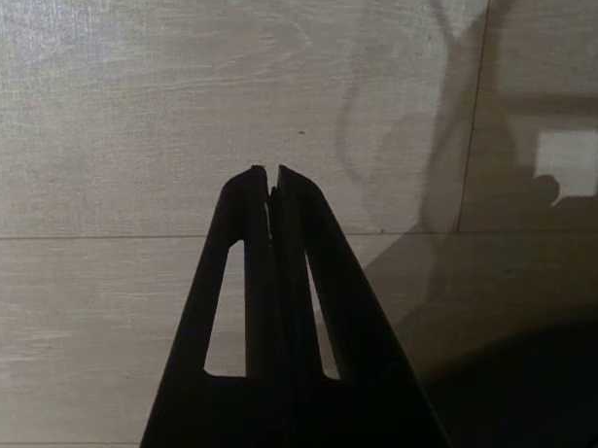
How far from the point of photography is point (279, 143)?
441mm

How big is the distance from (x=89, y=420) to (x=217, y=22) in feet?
1.126

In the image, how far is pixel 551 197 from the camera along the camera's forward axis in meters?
0.481

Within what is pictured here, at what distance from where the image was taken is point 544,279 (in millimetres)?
508

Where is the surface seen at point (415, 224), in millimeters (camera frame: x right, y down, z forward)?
(83, 0, 478)

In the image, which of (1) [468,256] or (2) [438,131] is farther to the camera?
(1) [468,256]

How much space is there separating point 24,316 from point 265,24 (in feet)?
0.944

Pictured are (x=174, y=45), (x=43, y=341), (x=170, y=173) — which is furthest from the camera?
(x=43, y=341)

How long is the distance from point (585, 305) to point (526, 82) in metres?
0.189

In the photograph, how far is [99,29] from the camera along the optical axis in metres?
0.397

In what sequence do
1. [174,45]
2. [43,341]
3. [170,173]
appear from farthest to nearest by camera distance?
[43,341] → [170,173] → [174,45]

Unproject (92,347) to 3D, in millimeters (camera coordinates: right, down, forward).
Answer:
(-166, 99, 492)

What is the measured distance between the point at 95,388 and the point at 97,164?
19.6cm

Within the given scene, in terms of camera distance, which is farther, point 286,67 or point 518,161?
point 518,161

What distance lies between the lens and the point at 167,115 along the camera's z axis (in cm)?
42.4

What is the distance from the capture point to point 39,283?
1.525ft

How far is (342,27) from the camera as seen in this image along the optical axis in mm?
415

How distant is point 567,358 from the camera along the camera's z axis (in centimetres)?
51.3

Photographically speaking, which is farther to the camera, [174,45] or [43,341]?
[43,341]

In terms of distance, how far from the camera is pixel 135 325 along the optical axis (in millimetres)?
487

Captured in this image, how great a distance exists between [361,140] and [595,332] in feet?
0.819

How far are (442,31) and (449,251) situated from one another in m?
0.161

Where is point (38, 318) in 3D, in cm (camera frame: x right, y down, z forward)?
(-20.5, 7.4, 47.6)
